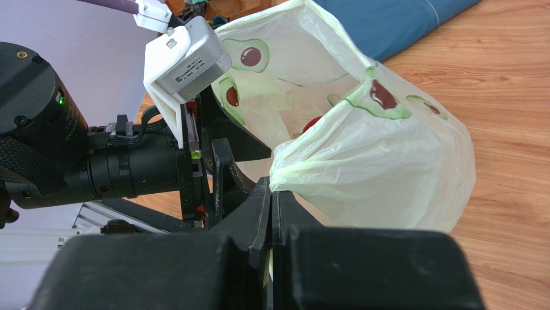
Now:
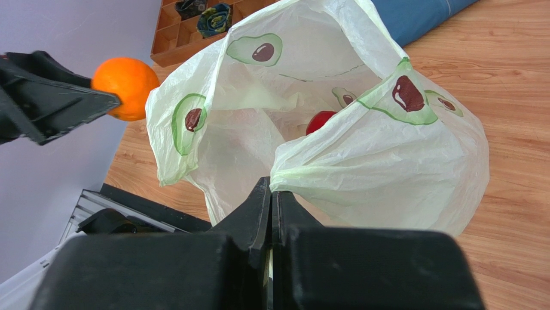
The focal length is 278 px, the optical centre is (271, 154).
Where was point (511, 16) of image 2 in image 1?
[497, 24]
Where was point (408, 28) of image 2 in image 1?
[399, 37]
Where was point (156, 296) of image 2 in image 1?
on the gripper
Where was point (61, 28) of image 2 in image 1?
[65, 43]
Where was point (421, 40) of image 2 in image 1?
[412, 48]
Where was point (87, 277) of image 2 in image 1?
on the gripper
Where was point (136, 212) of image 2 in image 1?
[137, 220]
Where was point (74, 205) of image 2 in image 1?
[75, 215]
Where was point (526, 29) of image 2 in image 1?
[511, 36]
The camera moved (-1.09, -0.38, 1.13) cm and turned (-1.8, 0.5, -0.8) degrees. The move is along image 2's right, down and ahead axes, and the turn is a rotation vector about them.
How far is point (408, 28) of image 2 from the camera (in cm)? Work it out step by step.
Match in image 1: (399, 37)
Lens distortion: small
With the camera's turn undone = (399, 37) rotated by (1.8, -0.5, 0.8) degrees = (400, 29)
Disparity in x = 400 - 408 = -8 px, too small to triangulate
Depth by eye ≈ 48.0 cm
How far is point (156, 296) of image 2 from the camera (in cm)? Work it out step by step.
Match in image 1: it moves with the camera, so can't triangulate
Depth by eye ≈ 3.0 cm
